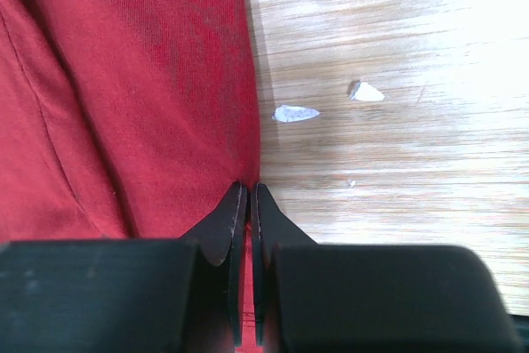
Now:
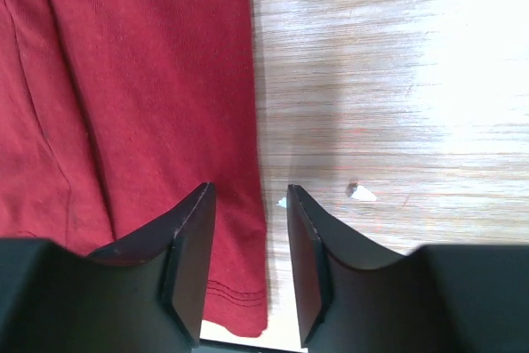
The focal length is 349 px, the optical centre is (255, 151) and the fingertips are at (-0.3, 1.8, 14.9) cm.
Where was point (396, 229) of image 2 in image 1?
[411, 135]
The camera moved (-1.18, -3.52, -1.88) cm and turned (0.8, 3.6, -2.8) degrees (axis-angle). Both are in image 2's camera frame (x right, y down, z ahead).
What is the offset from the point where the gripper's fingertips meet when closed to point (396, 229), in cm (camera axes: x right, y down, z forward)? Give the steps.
Match in image 1: (411, 135)
Lens distortion: small
With the camera's turn undone = (411, 135) rotated by (-0.8, -3.6, 2.8) degrees = (386, 147)
Parallax in y = 147 - 229 = -82 px
Pixels from centre = 147 - 151 = -4 px
Depth = (focal length * move down - pixels from centre * move ahead) / parallax = (349 * (-3.52) - (-4) * (-1.88)) / (-82) = (-1228.48 - 7.52) / (-82) = -1236 / (-82) = 15.1 cm
Right of the camera = (x - centre x) * depth / focal length = (396 - 255) * 15.1 / 349 = 6.1 cm
Down from the camera = (y - centre y) * depth / focal length = (229 - 151) * 15.1 / 349 = 3.4 cm
From the fingertips = (right, down, depth) - fingertips = (6.1, 3.4, 15.1) - (-0.3, 1.8, 14.9) = (6.4, 1.6, 0.2) cm
Is that point where the fingertips would close? no
